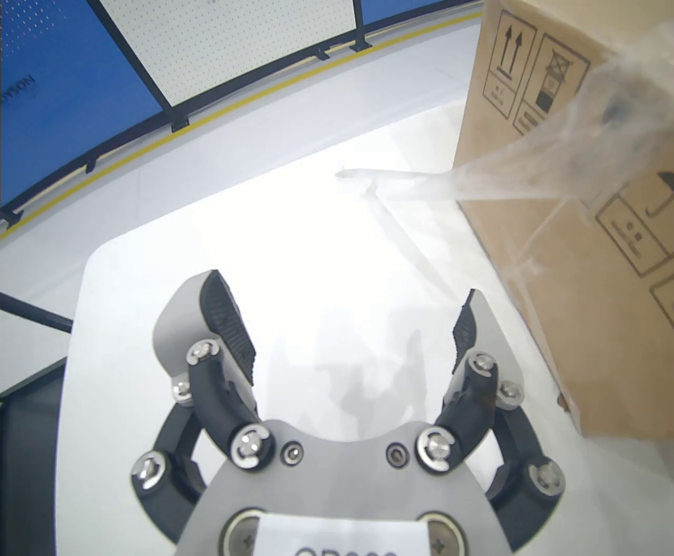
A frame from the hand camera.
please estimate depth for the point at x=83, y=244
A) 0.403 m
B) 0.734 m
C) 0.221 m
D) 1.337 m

D

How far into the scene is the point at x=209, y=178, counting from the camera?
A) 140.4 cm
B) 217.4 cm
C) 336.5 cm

A

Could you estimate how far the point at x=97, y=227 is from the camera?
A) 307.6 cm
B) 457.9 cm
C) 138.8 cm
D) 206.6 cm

C

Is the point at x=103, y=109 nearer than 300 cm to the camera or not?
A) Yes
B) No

A

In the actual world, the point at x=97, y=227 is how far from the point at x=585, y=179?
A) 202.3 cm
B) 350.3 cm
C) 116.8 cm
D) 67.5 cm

A

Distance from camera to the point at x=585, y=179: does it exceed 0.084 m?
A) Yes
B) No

A

